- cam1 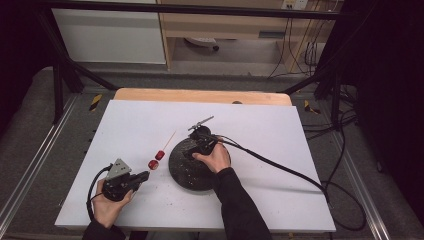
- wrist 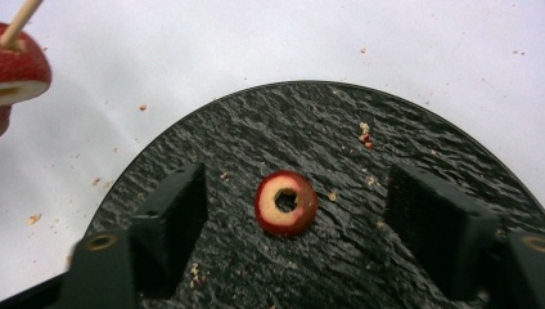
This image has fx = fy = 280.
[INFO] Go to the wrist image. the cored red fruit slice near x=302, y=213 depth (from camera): 119 mm
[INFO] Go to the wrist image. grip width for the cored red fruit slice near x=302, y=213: 27 mm
